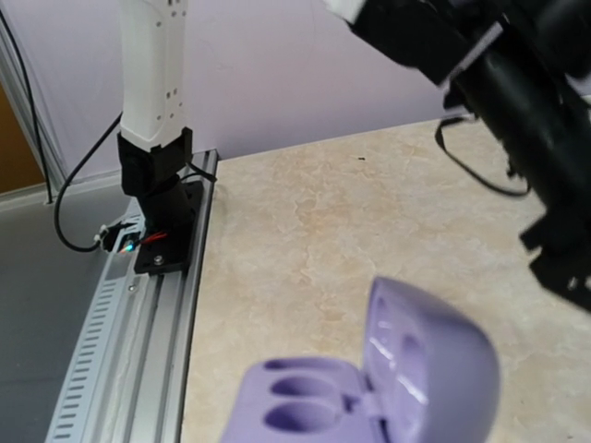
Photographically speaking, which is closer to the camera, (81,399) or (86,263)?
(81,399)

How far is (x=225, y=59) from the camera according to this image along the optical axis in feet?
2.382

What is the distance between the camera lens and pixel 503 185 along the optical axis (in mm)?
566

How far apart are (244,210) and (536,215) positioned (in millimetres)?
368

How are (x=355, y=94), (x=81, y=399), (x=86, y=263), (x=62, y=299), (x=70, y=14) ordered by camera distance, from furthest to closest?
(x=355, y=94)
(x=70, y=14)
(x=86, y=263)
(x=62, y=299)
(x=81, y=399)

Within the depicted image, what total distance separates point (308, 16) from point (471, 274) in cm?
46.5

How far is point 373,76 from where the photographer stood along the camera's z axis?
29.59 inches

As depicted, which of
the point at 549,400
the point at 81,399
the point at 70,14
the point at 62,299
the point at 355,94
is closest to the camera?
the point at 549,400

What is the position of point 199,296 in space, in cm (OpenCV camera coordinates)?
(-10.1, 8.2, 50.8)

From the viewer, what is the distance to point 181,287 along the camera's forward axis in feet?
1.726

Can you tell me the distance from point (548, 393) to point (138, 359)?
0.370m

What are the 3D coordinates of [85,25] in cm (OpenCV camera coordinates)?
(-31.9, -30.5, 66.5)

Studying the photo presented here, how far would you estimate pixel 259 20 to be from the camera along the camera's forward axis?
69.2 cm

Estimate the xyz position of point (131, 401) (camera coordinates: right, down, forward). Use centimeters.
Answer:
(-14.5, 16.4, 40.2)

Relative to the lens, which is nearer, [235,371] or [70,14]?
[235,371]

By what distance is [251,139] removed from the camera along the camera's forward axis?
2.654ft

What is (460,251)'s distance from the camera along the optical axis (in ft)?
1.594

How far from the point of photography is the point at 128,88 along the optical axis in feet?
1.543

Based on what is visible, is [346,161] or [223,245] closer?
[223,245]

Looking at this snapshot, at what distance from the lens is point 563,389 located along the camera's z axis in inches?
12.99

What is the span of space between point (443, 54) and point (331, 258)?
0.289 metres

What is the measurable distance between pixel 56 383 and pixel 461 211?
1.587 feet
